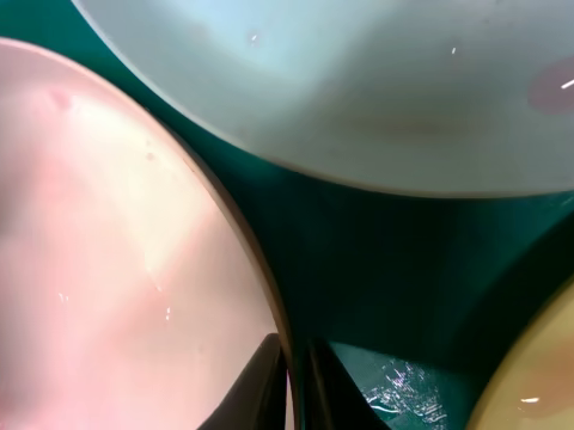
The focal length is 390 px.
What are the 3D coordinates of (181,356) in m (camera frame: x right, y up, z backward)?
(-0.033, -0.044, -0.120)

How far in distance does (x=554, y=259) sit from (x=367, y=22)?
70mm

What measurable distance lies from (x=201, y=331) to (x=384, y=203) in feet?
0.214

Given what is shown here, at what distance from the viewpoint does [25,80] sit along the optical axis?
0.391 ft

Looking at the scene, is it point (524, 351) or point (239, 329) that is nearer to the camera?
point (524, 351)

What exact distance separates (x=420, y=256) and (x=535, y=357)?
34mm

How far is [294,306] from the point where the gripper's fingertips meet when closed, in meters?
0.016

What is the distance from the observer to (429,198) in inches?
3.69

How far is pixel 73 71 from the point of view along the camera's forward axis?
4.40 inches

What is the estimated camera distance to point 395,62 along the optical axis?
0.089 metres

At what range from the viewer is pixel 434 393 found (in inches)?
4.01

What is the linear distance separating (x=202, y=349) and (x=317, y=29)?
9.4 cm

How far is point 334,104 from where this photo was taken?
0.095 meters

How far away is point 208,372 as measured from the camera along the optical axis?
118mm

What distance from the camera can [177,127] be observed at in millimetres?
110

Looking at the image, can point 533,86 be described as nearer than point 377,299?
Yes

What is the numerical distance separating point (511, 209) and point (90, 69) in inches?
4.78

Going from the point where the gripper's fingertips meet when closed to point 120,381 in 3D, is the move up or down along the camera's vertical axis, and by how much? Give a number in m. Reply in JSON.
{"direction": "down", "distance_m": 0.021}

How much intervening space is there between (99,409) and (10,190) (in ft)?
0.266

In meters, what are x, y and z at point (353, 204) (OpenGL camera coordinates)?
(0.017, 0.003, -0.101)

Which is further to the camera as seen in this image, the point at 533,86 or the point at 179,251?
the point at 179,251

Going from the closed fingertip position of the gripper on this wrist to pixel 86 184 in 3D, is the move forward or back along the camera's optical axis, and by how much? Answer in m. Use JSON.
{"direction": "forward", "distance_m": 0.025}

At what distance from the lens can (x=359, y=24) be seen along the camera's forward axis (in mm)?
90

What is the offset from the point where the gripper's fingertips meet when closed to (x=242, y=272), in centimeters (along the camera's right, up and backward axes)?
(-1.4, 1.8, -1.3)

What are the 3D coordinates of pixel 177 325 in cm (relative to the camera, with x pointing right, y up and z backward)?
(-3.3, -3.4, -11.9)
